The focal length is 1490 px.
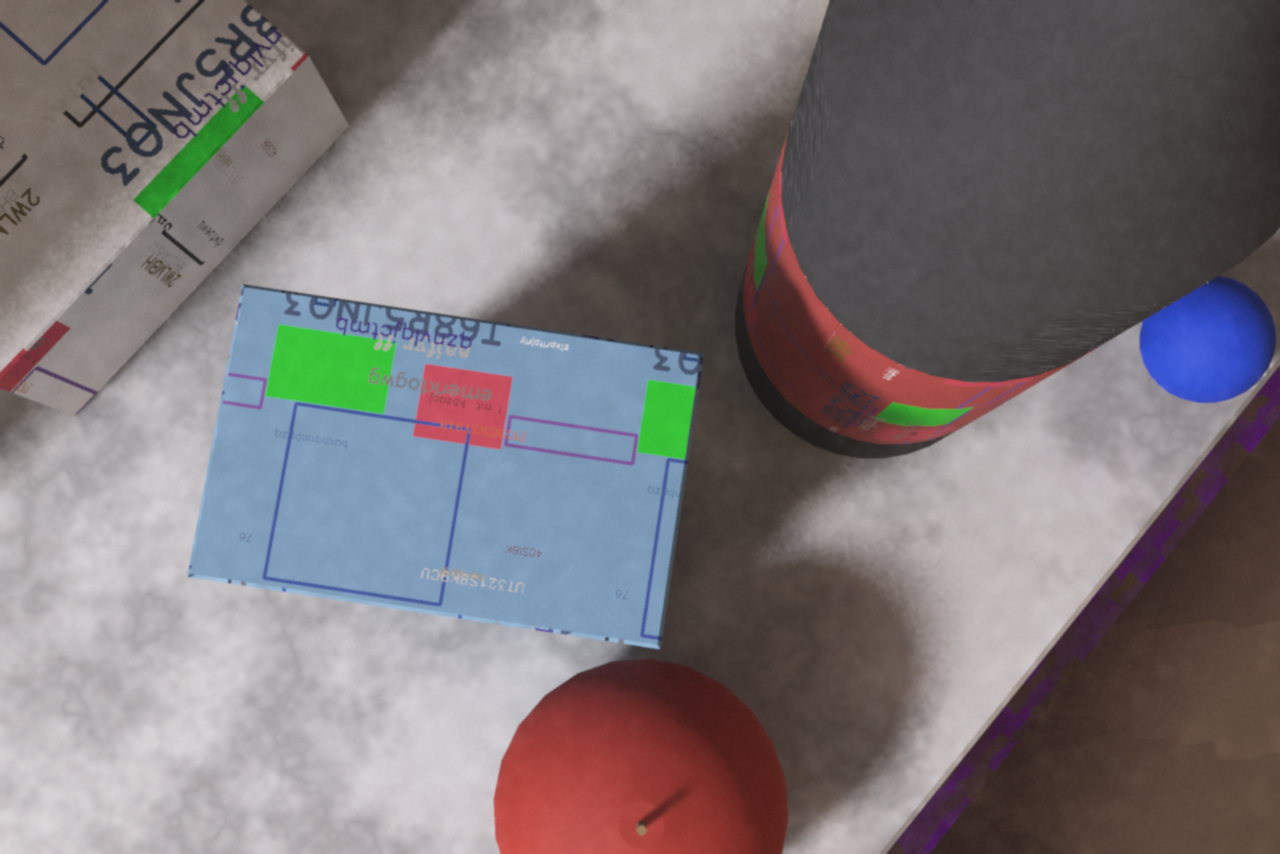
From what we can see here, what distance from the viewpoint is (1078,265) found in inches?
9.47

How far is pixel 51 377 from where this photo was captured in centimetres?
44.5

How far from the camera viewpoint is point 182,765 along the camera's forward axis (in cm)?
46.6

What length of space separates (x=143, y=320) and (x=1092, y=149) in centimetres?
33.4

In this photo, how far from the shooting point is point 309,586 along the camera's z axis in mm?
306

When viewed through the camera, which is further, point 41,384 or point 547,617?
point 41,384

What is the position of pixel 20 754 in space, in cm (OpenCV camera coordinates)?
(-19.4, 10.2, 46.7)

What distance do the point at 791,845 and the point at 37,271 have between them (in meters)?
0.28

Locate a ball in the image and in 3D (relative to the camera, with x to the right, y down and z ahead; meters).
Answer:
(1210, 342), at (0.170, -0.025, 0.446)

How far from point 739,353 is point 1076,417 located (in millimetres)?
111

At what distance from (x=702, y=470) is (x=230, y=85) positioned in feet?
0.60

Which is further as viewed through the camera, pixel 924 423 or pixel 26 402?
pixel 26 402

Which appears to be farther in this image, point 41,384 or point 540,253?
point 540,253

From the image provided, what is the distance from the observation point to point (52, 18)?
43.2 cm

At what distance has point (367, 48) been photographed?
19.55 inches

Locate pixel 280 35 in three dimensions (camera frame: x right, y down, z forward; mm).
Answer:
(-104, -113, 431)

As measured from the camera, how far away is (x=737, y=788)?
0.40 m

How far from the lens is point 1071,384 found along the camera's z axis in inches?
19.01
